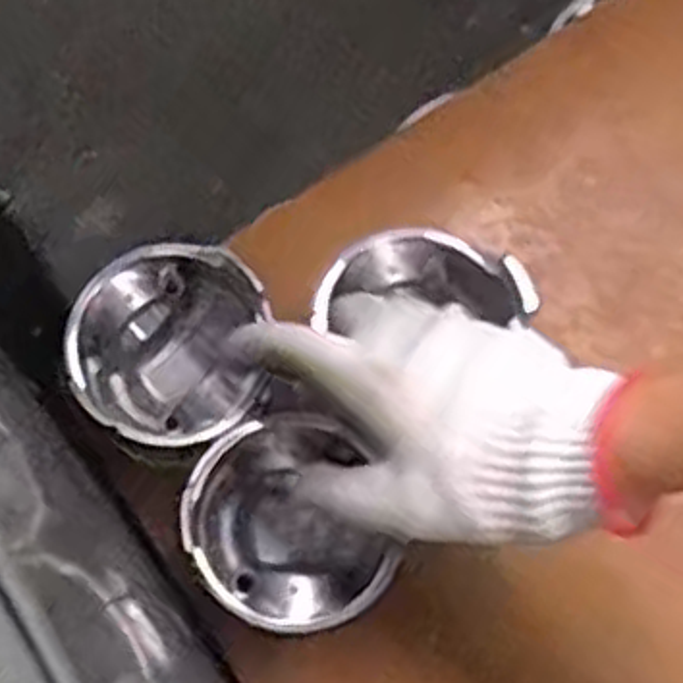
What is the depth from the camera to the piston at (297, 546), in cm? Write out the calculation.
Edge pixels: (182, 546), (402, 547)
Physical span parallel to the image plane ≈ 9.6 cm
Apparent span = √((402 - 182)² + (547 - 546)²) = 220 px
Focal length ≈ 1180 px
Depth = focal length · physical span / apparent span = 1180 · 9.6 / 220 = 51.5 cm
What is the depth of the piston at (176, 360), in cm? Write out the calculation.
Edge pixels: (168, 242), (168, 449)
Physical span parallel to the image plane ≈ 9.3 cm
Apparent span = 449 - 242 = 207 px
Depth = focal length · physical span / apparent span = 1180 · 9.3 / 207 = 53.0 cm
